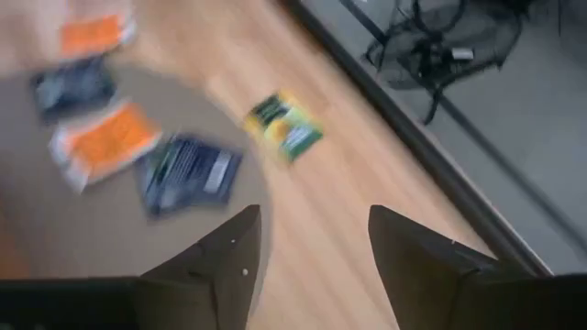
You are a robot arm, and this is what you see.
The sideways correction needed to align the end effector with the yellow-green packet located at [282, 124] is 21 millimetres to the left.
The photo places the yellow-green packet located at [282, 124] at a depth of 326 millimetres.
